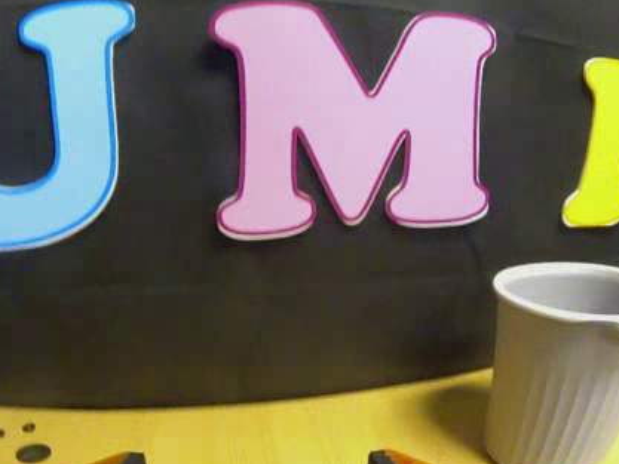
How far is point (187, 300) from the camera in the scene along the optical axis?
53.5 cm

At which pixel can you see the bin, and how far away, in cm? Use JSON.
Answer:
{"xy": [575, 371], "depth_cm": 41.2}

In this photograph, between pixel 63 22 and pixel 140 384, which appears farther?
pixel 140 384

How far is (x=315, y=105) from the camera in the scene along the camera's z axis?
0.49 metres

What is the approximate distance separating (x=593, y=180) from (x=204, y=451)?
0.69 metres

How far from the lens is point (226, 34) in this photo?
448 mm

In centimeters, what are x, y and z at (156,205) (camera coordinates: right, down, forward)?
(-16.3, -3.3, 48.9)

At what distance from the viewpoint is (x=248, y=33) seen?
45.2cm

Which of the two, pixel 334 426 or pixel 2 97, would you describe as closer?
pixel 2 97

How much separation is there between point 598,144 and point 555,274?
9.52 inches

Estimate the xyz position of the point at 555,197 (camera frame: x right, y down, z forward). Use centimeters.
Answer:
(35.5, -5.7, 61.5)

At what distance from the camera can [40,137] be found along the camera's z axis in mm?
431

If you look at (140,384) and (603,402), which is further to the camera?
(140,384)

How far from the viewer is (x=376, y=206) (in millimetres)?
554

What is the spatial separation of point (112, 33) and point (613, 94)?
27.12 inches

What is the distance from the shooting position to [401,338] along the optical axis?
63.2 cm

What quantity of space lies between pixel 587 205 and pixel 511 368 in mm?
329

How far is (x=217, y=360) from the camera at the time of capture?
0.58 meters
